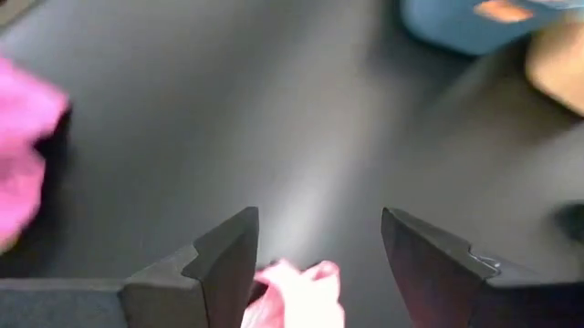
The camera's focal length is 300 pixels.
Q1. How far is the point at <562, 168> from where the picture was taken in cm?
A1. 43.8

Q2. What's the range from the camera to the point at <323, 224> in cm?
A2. 32.1

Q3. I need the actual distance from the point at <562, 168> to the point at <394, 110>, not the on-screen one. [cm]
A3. 28.6

